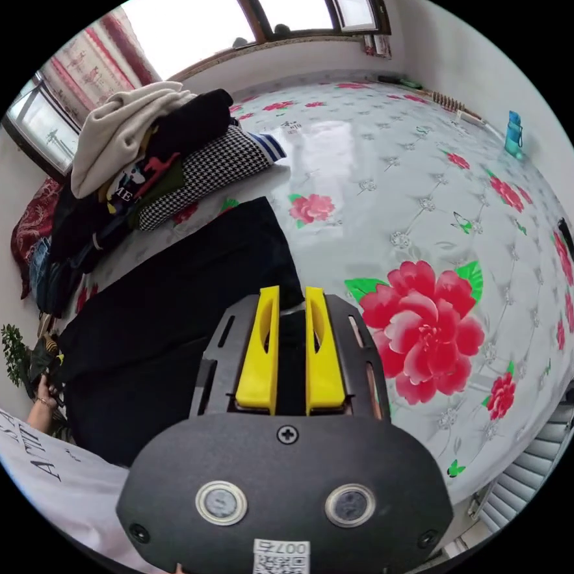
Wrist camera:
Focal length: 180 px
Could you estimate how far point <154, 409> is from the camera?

About 0.209 meters.

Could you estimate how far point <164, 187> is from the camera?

About 0.296 meters.

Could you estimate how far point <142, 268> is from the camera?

About 0.312 meters.

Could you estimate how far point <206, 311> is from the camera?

About 0.248 meters.

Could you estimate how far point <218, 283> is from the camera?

About 0.258 meters.

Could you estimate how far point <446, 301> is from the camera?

About 0.189 meters.

